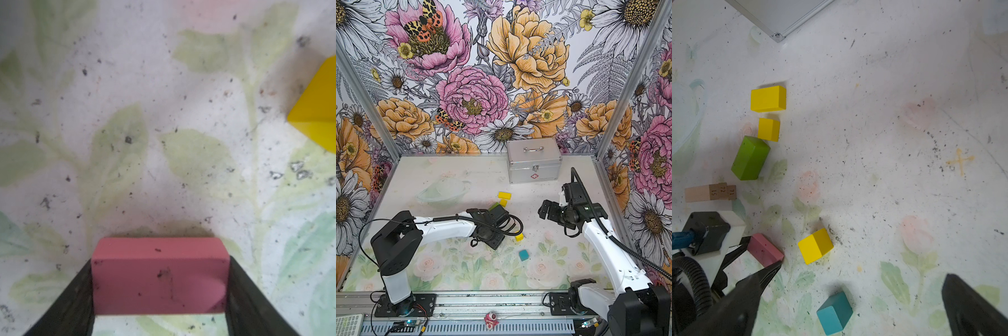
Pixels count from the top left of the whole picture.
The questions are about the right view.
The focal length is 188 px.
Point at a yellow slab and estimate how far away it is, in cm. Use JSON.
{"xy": [768, 99], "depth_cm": 28.6}
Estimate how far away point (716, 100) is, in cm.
36.1
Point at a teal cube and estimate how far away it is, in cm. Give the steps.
Location: (835, 312)
Edge pixels: (819, 320), (850, 306)
Apparent size = sqrt((850 - 819)^2 + (320 - 306)^2) = 34 px
Actual size ≈ 4.2 cm
Distance from the camera = focal length * actual size / apparent size = 188 * 4.2 / 34 = 23.2 cm
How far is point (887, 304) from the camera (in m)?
0.236
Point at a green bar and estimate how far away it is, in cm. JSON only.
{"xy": [750, 158], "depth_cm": 28.8}
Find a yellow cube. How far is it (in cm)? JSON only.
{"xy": [815, 245], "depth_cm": 24.0}
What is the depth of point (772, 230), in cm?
31.3
